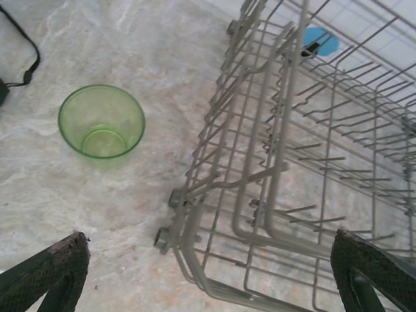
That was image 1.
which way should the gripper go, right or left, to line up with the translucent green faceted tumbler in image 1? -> left
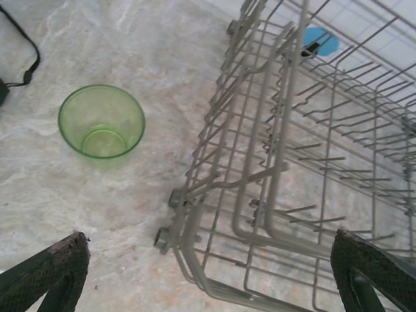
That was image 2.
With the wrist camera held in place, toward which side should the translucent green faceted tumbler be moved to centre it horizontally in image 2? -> right
